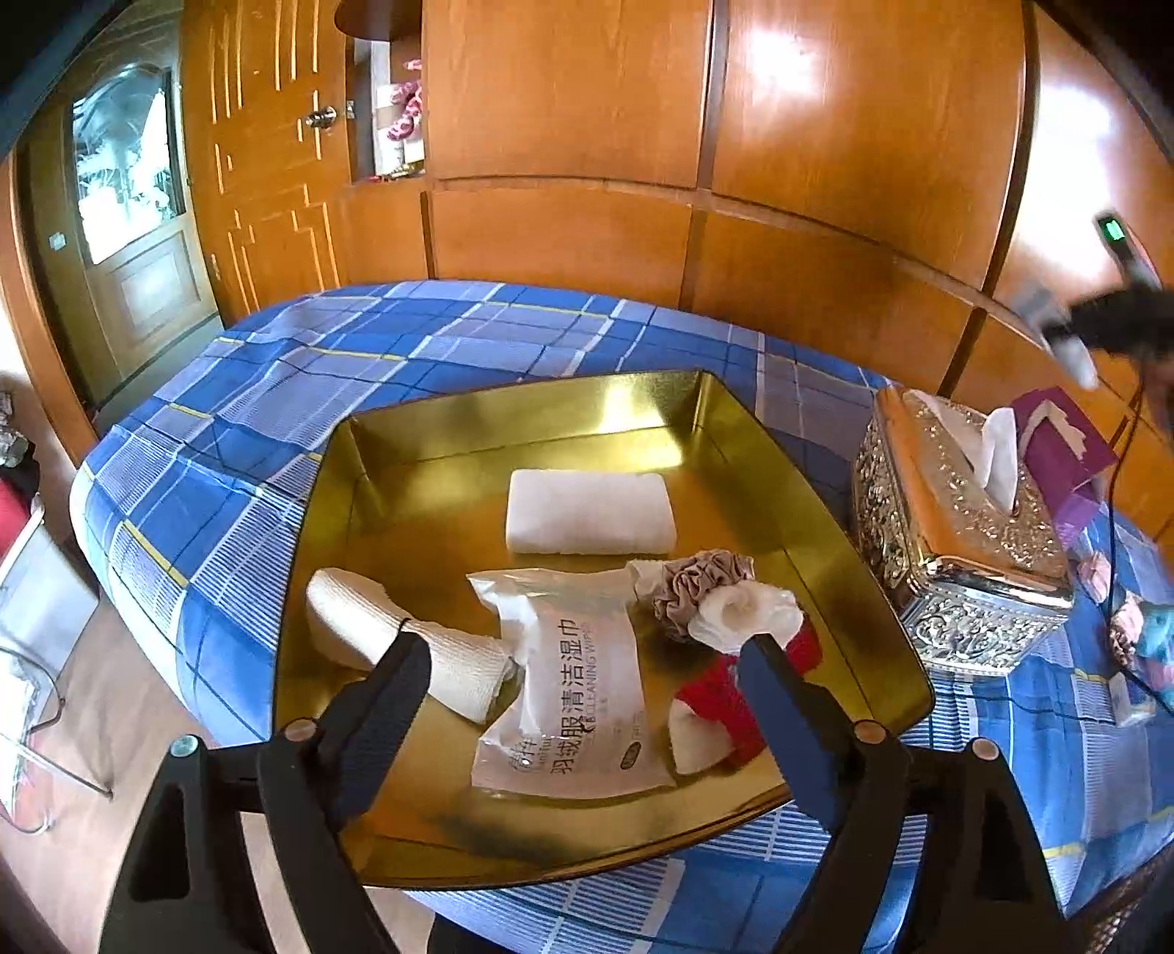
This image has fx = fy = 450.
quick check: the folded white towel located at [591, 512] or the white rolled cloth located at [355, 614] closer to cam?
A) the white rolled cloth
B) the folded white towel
A)
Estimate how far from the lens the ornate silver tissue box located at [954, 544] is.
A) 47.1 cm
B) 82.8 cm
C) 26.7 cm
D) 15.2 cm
D)
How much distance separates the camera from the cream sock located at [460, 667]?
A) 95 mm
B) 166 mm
B)
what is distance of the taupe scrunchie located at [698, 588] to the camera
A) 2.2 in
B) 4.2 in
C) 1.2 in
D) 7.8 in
D)
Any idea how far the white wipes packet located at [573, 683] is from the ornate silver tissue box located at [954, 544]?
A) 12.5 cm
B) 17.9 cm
B)
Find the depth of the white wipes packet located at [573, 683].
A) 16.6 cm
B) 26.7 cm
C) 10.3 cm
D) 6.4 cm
A)
